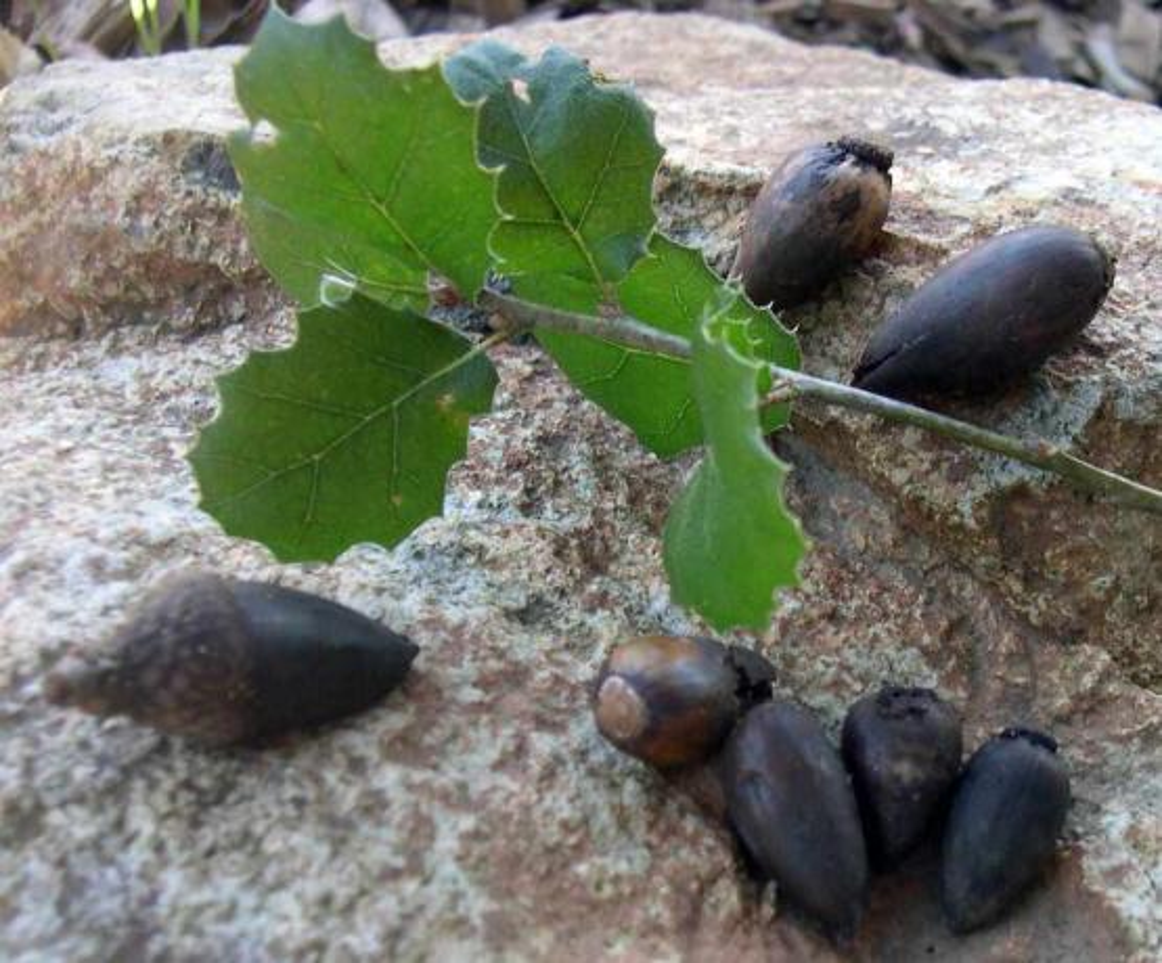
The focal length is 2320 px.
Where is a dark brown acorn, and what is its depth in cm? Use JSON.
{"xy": [233, 660], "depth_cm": 21.8}
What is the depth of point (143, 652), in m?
0.22
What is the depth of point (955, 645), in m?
0.25
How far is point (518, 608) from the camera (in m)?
0.25
